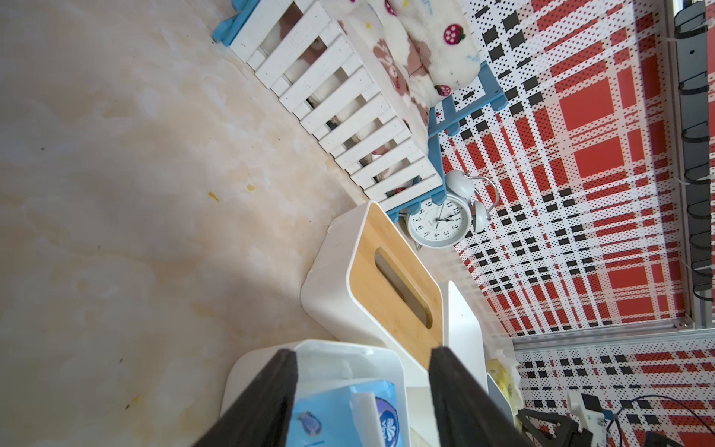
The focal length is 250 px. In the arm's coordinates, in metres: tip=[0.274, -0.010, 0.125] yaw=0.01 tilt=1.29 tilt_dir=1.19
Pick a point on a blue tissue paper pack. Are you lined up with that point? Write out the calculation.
Blue tissue paper pack: pixel (349, 414)
Going straight down, the gripper lands at: (211, 383)
Error right in the picture ≈ 0.055 m
Error up in the picture ≈ -0.015 m
Picture right, in the arm's axes = (cos(yaw), sin(yaw)) = (cos(0.01), sin(0.01)) = (1.000, 0.010)
Picture up, in the arm's axes = (-sin(yaw), cos(yaw)) = (-0.010, 1.000)
Move = error right × picture right + error up × picture up = 0.055 × (1.000, 0.010) + (-0.015) × (-0.010, 1.000) = (0.055, -0.014) m
Target = tip + move = (0.274, -0.010) + (0.055, -0.014) = (0.329, -0.024) m
Length of the move = √(0.055² + (-0.014)²) = 0.057 m
Lined up (within 0.02 m)? 0.057 ≥ 0.02, so no
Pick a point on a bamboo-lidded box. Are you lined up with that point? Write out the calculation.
Bamboo-lidded box: pixel (386, 231)
Going straight down, the gripper lands at: (211, 383)
Error right in the picture ≈ 0.115 m
Error up in the picture ≈ 0.138 m
Picture right, in the arm's axes = (cos(yaw), sin(yaw)) = (cos(0.01), sin(0.01)) = (1.000, 0.010)
Picture up, in the arm's axes = (-sin(yaw), cos(yaw)) = (-0.010, 1.000)
Move = error right × picture right + error up × picture up = 0.115 × (1.000, 0.010) + 0.138 × (-0.010, 1.000) = (0.114, 0.139) m
Target = tip + move = (0.274, -0.010) + (0.114, 0.139) = (0.388, 0.129) m
Length of the move = √(0.114² + 0.139²) = 0.180 m
Lined up (within 0.02 m)? 0.180 ≥ 0.02, so no
